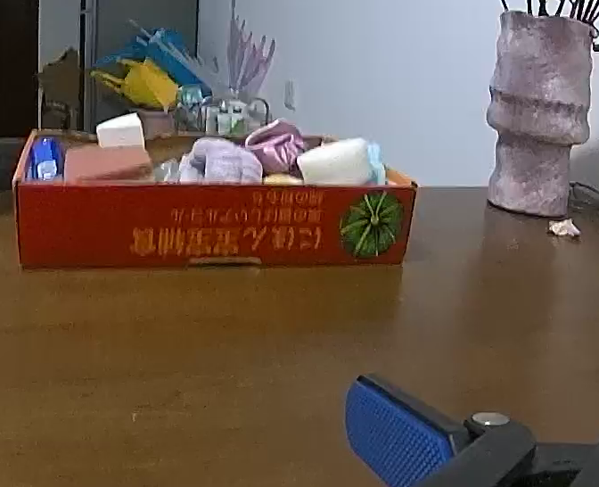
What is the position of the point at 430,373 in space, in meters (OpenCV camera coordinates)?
(0.082, 0.078, 0.401)

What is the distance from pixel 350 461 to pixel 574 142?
590mm

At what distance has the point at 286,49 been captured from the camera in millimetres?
2097

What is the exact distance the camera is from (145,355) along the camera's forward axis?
1.245 feet

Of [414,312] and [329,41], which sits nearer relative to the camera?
[414,312]

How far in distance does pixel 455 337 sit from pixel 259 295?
0.144 metres

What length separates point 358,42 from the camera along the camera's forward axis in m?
1.667

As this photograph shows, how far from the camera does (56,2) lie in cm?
432.6

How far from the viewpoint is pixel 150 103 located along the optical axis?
105.42 inches

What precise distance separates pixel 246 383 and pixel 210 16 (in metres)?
2.748

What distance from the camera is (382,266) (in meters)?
0.566

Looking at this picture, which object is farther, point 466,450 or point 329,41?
point 329,41

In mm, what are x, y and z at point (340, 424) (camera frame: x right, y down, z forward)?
(24, 93, 338)

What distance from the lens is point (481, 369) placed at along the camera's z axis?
409 mm

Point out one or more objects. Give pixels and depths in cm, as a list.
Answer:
- white wedge sponge (121, 129): 54.8 cm
- white round sponge (337, 158): 54.4 cm
- red cardboard box (209, 229): 51.1 cm

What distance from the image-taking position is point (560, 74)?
0.730 meters

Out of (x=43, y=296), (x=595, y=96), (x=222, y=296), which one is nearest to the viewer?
(x=43, y=296)

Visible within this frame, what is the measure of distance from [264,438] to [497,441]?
23.4 cm
